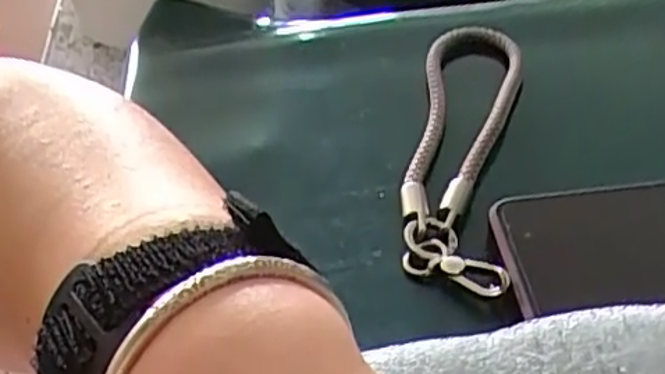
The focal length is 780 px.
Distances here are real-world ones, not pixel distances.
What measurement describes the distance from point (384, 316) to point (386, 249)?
2.5 centimetres

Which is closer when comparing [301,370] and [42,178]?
[301,370]

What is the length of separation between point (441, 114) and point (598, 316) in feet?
0.433

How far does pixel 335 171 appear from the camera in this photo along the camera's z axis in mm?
336

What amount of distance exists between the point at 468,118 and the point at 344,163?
2.27 inches

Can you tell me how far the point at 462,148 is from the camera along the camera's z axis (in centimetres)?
33.5

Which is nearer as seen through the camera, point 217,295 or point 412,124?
point 217,295

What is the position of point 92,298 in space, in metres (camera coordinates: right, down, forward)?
(-0.051, 0.024, 0.165)

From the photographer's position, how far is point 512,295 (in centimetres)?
27.7

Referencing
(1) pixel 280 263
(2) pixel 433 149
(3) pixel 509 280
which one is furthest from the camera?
(2) pixel 433 149

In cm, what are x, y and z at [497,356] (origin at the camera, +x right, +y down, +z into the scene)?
(5.2, 5.3, 24.7)

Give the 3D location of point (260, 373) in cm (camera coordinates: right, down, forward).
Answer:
(-1.3, 3.4, 14.3)

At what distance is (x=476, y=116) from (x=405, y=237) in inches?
3.14

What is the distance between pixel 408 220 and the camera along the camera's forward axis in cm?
30.0

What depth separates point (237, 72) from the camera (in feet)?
1.256

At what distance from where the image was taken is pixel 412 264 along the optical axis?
0.291 meters

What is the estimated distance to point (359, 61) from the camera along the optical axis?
39.6 centimetres

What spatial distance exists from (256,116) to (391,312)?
14.0 cm

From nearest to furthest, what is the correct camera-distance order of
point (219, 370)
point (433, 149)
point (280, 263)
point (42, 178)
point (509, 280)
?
point (219, 370)
point (280, 263)
point (42, 178)
point (509, 280)
point (433, 149)

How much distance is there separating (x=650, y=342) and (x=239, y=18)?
30.9 centimetres

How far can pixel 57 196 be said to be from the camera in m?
0.207

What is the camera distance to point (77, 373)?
0.160 meters

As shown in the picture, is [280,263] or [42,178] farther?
[42,178]
